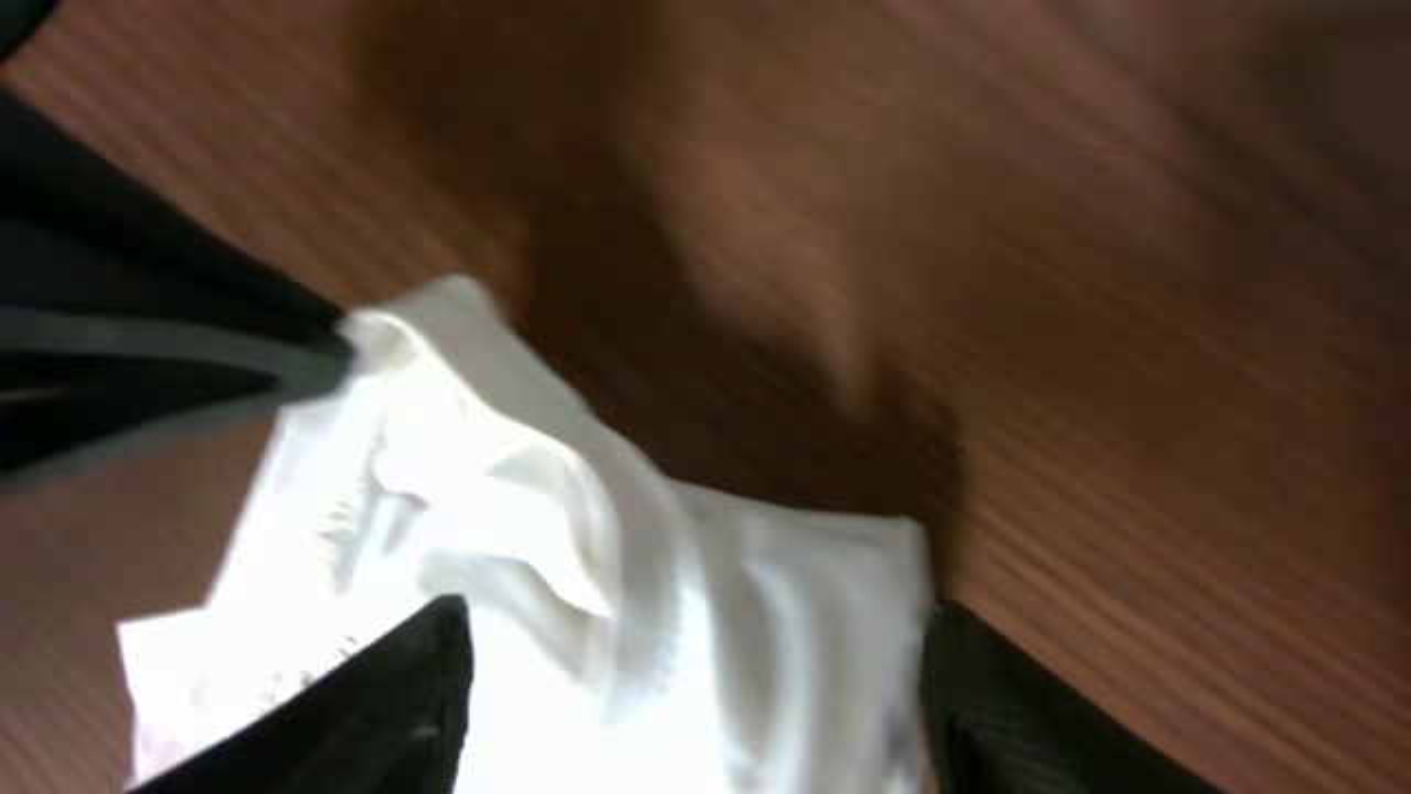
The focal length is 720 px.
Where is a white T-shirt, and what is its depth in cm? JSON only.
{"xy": [660, 596], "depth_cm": 14.1}
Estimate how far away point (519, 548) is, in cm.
15.4
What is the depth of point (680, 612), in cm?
14.1
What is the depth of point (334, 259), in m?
0.242
